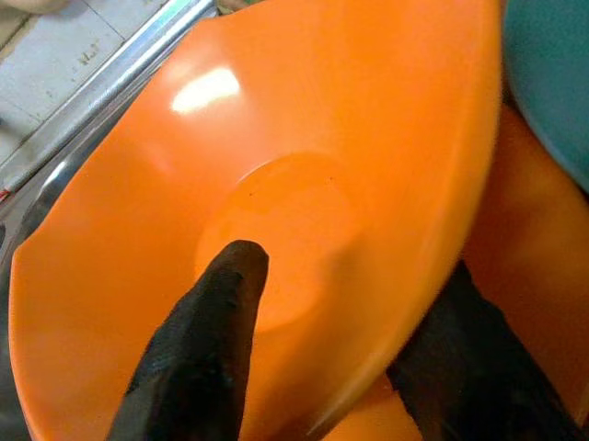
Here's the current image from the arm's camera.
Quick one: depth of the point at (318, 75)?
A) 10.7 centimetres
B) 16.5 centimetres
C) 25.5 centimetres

B

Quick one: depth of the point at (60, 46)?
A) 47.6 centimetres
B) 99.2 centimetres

A

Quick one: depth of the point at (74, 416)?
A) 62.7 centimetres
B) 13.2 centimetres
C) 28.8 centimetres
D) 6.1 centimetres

B

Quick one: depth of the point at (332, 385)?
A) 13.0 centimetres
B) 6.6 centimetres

B

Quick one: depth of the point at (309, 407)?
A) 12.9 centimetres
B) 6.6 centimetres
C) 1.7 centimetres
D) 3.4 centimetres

B

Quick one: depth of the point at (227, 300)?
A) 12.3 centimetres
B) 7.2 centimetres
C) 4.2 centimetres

B

